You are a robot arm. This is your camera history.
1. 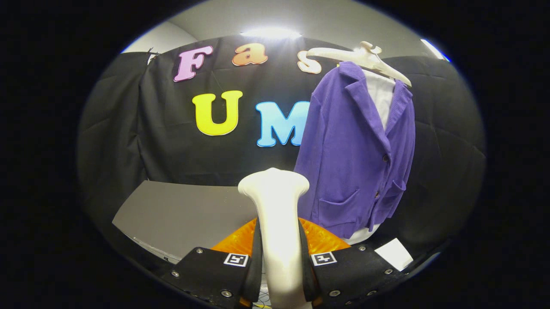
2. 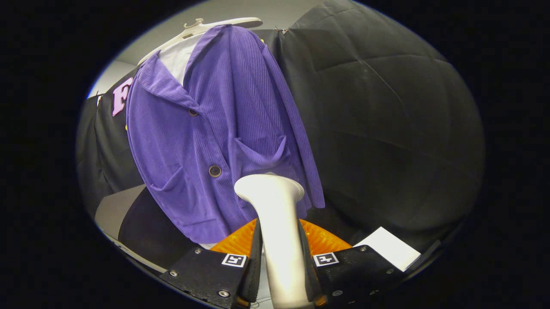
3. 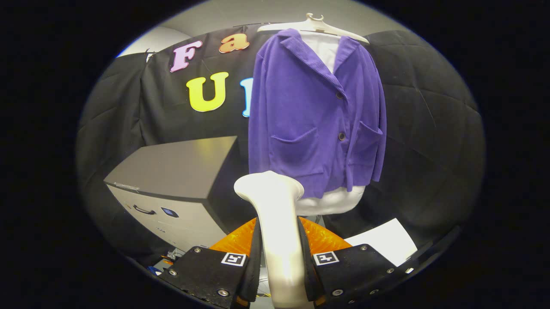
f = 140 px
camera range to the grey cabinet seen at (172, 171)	260 mm.
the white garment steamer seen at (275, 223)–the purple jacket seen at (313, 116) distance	276 mm.
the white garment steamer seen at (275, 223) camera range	113 mm.
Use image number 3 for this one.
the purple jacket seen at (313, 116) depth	304 mm.
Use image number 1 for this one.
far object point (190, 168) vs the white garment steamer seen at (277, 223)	Point (190, 168).
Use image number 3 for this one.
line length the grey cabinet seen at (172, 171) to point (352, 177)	455 mm.
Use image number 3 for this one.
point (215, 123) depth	826 mm.
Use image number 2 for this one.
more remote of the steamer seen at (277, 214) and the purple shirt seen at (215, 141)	The purple shirt.
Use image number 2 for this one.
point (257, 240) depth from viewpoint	95 mm.
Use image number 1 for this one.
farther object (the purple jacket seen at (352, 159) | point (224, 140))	Point (224, 140).
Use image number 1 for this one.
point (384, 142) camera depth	257 mm.
